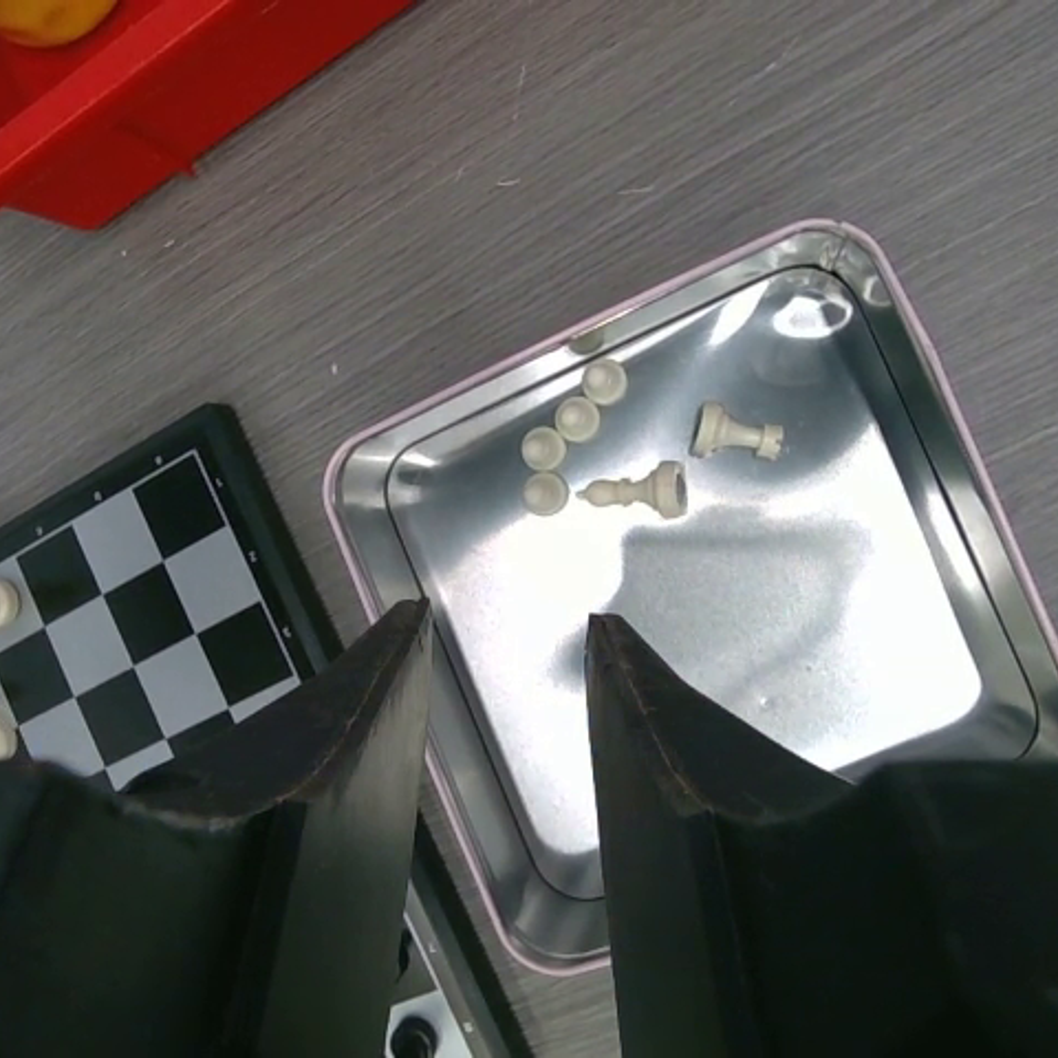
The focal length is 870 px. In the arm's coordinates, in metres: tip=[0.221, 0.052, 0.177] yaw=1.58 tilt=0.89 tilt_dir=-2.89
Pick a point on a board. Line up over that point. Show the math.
Board: at (173, 616)
Going straight down, the gripper lands at: (640, 572)
Gap right in the picture ≈ -0.179 m
Gap up in the picture ≈ -0.021 m
Picture right, in the arm's axes = (cos(yaw), sin(yaw)) = (cos(1.58), sin(1.58)) = (-0.009, 1.000)
Picture up, in the arm's axes = (-sin(yaw), cos(yaw)) = (-1.000, -0.009)
Move = gap right × picture right + gap up × picture up = -0.179 × (-0.009, 1.000) + (-0.021) × (-1.000, -0.009) = (0.023, -0.179) m
New position = tip + move = (0.221, 0.052) + (0.023, -0.179) = (0.244, -0.127) m
Distance to move = √(0.023² + (-0.179)²) = 0.180 m
Lined up already (within 0.02 m)? 0.180 ≥ 0.02, so no
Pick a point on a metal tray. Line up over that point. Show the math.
Metal tray: at (838, 589)
Going straight down, the gripper lands at: (640, 572)
Gap right in the picture ≈ 0.067 m
Gap up in the picture ≈ -0.004 m
Picture right, in the arm's axes = (cos(yaw), sin(yaw)) = (cos(1.58), sin(1.58)) = (-0.009, 1.000)
Picture up, in the arm's axes = (-sin(yaw), cos(yaw)) = (-1.000, -0.009)
Move = gap right × picture right + gap up × picture up = 0.067 × (-0.009, 1.000) + (-0.004) × (-1.000, -0.009) = (0.003, 0.067) m
New position = tip + move = (0.221, 0.052) + (0.003, 0.067) = (0.224, 0.119) m
Distance to move = √(0.003² + 0.067²) = 0.067 m
Lined up already (within 0.02 m)? 0.067 ≥ 0.02, so no
